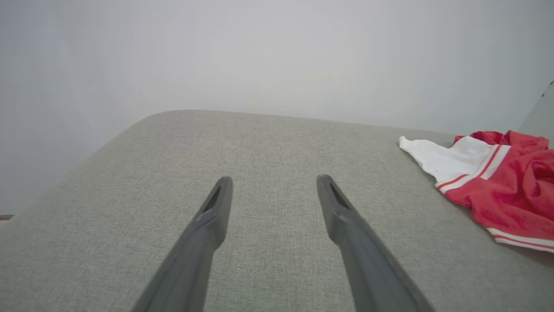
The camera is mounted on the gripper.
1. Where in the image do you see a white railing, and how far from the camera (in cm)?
Not in this picture.
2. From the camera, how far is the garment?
26.6 centimeters.
